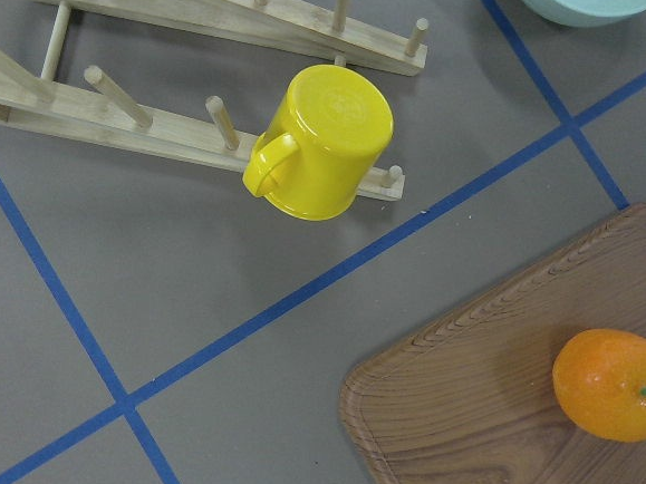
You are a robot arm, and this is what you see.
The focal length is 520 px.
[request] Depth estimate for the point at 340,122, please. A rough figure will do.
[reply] about 29 cm
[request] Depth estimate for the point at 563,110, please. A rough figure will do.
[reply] about 42 cm
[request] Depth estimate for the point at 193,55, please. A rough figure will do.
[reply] about 40 cm
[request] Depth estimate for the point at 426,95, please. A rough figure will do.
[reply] about 41 cm
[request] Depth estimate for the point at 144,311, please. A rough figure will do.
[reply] about 38 cm
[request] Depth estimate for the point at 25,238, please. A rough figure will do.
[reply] about 38 cm
